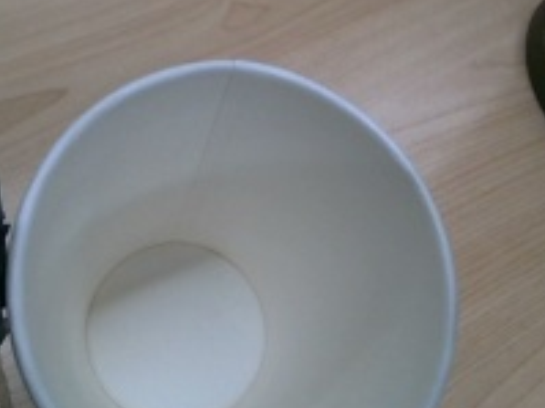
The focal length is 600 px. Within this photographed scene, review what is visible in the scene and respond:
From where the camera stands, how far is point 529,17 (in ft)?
0.87

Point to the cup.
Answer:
(234, 291)

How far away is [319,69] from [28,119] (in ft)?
0.35

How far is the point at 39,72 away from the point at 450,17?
0.546 ft

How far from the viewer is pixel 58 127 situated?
0.621ft

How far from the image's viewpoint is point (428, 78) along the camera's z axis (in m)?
0.24

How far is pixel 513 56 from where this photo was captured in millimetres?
254

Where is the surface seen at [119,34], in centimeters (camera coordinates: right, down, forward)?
(-5.5, -6.1, 20.6)

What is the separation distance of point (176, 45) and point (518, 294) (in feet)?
0.49

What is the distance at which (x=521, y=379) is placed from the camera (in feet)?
0.67

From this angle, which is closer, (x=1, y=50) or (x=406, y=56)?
(x=1, y=50)

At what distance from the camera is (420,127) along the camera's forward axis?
0.750ft

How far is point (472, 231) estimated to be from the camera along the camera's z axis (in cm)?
22.0

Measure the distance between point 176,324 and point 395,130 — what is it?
4.37 inches

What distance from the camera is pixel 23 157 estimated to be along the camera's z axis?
18.3 cm

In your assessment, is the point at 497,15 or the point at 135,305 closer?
the point at 135,305

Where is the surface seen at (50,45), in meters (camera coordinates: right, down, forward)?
(-0.077, -0.055, 0.198)

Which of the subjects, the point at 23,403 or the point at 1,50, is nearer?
the point at 23,403
